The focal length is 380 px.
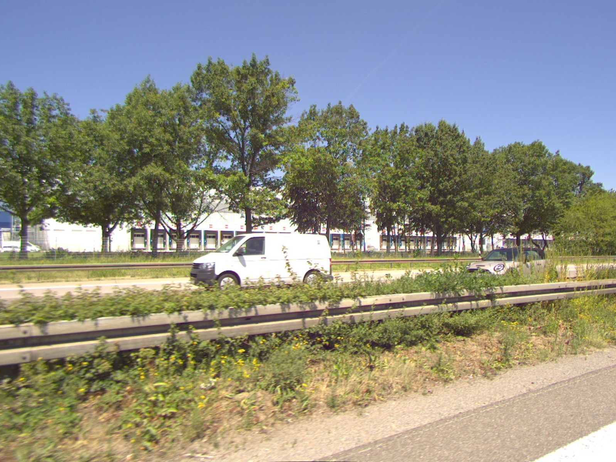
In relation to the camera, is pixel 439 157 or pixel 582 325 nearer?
pixel 582 325

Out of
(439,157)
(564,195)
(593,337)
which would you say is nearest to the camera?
(593,337)

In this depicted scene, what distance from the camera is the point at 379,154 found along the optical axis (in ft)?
154

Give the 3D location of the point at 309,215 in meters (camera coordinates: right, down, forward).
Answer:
(0.18, -1.98, 51.70)

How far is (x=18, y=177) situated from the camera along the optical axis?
93.2ft

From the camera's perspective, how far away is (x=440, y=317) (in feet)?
17.1

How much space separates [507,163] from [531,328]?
61.5m

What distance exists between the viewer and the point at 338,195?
53240 mm

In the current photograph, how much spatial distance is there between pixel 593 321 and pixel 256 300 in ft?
18.3

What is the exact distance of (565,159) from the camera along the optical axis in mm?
64253

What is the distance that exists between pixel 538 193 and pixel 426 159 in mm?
22533

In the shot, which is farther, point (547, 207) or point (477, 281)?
point (547, 207)

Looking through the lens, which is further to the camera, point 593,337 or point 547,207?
point 547,207

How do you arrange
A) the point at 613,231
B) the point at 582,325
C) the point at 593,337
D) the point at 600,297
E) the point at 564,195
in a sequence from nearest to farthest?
1. the point at 593,337
2. the point at 582,325
3. the point at 600,297
4. the point at 613,231
5. the point at 564,195

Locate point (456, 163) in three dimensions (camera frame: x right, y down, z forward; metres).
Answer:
(22.87, -9.94, 57.98)

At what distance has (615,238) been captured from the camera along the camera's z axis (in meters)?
55.0

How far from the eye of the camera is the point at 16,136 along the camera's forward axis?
28.7 m

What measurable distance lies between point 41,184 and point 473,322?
37.0 m

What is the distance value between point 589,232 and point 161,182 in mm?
57683

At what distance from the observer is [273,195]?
36833mm

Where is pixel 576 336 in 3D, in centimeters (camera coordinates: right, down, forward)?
(390, 148, 540)

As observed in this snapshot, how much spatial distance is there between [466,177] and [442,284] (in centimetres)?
4783

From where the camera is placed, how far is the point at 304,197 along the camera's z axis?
51413 mm
